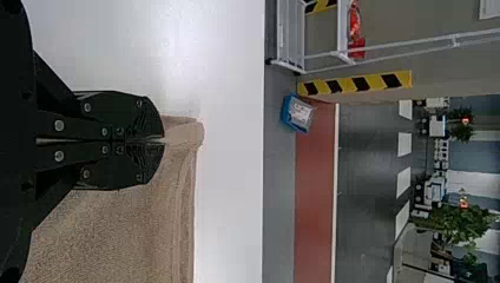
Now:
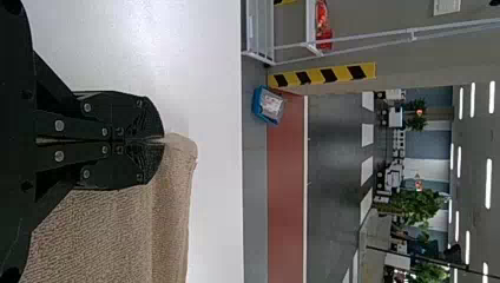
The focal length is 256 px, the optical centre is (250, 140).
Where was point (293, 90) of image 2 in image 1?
[323, 98]
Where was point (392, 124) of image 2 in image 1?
[433, 133]
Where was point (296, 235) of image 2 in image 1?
[324, 246]
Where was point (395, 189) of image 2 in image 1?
[436, 203]
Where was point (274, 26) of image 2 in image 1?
[305, 35]
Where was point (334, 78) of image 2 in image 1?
[366, 87]
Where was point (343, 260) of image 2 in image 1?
[375, 276]
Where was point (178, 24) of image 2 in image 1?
[204, 52]
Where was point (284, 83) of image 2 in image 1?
[314, 91]
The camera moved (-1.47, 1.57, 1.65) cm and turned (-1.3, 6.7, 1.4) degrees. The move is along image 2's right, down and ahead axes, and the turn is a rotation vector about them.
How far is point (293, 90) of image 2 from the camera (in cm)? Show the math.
In image 1: (323, 98)
Lens distortion: small
Corrected for the turn = (323, 98) rotated by (1.3, -6.7, -1.4) degrees = (291, 92)
Shift in x = 291 - 293 = -2 px, too small to triangulate
Estimated depth ≈ 233.8 cm
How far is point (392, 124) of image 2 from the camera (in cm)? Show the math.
In image 1: (433, 133)
Lens distortion: small
Corrected for the turn = (433, 133) rotated by (1.3, -6.7, -1.4) degrees = (391, 124)
Shift in x = 391 - 392 = -1 px, too small to triangulate
Estimated depth ≈ 935.8 cm
